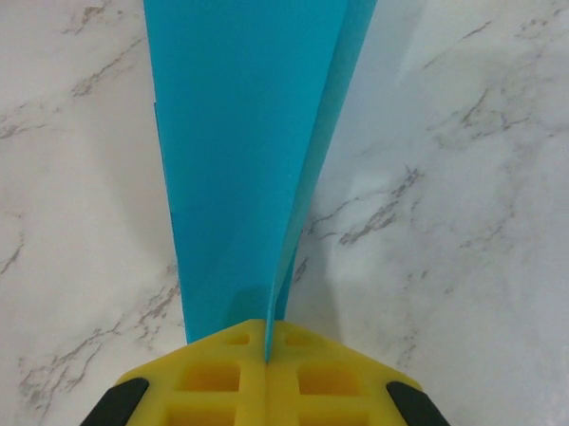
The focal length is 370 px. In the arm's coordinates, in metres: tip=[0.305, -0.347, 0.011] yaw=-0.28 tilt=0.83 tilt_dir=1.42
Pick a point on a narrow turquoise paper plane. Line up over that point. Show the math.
Narrow turquoise paper plane: at (253, 73)
Spot straight below the gripper: (268, 341)
Offset right in the image ≈ -0.005 m
Offset up in the image ≈ 0.080 m
Image right, in the arm's axes = (cos(yaw), sin(yaw)) = (cos(-0.28), sin(-0.28)) = (0.961, -0.276)
Image up, in the arm's axes = (-sin(yaw), cos(yaw)) = (0.276, 0.961)
Move = offset right * image right + offset up * image up = -0.005 * (0.961, -0.276) + 0.080 * (0.276, 0.961) = (0.017, 0.078) m
Target = tip + move = (0.305, -0.347) + (0.017, 0.078) = (0.322, -0.269) m
Length of the move = sqrt(0.017^2 + 0.078^2) = 0.080 m
Already lined up (within 0.02 m)? 0.080 >= 0.02, so no
